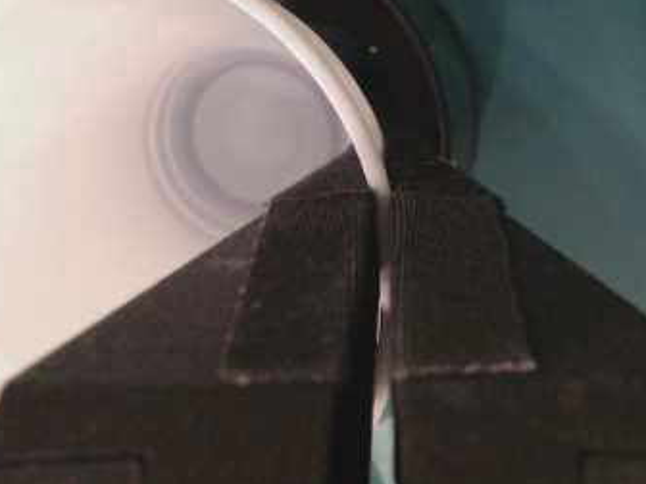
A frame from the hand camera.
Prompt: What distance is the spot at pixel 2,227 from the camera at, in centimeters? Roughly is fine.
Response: 18

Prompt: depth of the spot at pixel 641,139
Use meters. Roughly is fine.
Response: 0.26

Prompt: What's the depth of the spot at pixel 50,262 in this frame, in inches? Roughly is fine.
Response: 7

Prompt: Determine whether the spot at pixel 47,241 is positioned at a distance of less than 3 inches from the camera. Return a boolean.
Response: False

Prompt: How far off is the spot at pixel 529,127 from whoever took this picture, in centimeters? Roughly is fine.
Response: 27

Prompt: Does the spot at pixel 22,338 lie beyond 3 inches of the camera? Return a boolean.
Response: True

